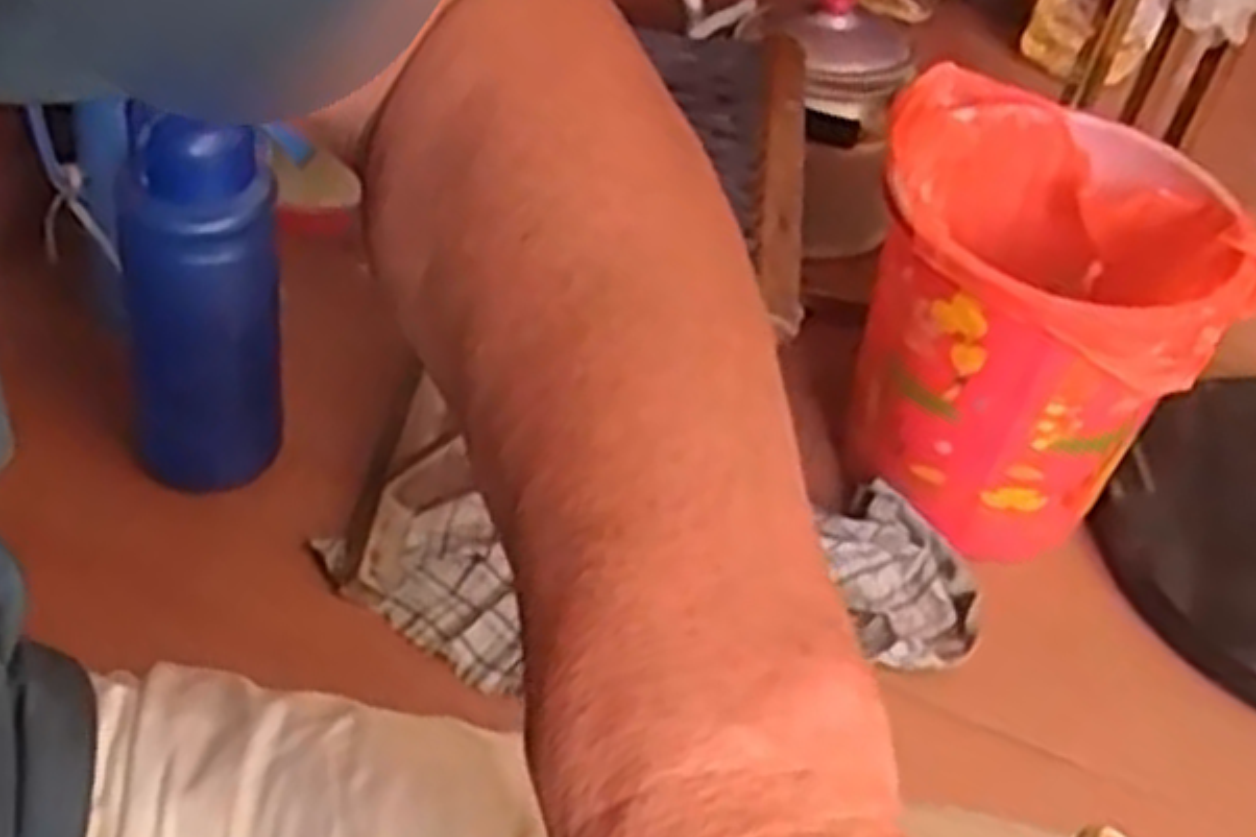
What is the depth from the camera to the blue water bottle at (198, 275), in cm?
101.8
